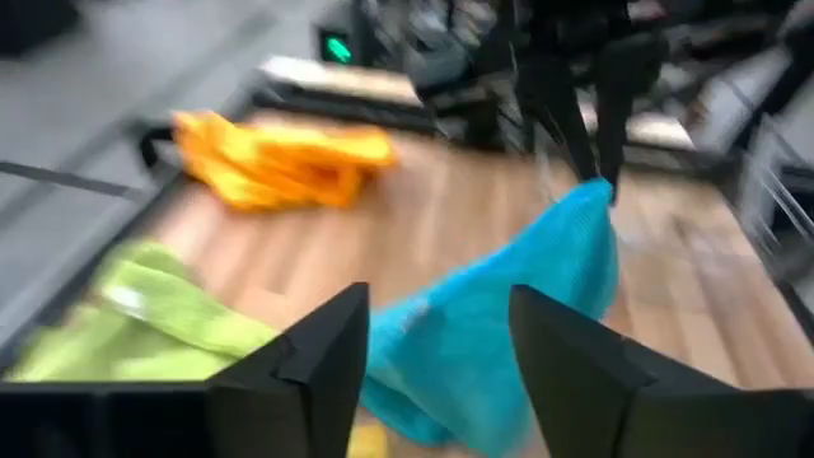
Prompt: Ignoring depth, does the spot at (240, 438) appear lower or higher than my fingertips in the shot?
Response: lower

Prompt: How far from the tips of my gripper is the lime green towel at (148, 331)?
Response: 34.3 centimeters

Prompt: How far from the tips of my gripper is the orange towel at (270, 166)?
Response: 42.5 centimeters

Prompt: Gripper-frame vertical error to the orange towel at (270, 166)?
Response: down: 3.7 centimeters

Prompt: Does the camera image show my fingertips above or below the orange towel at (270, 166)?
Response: below

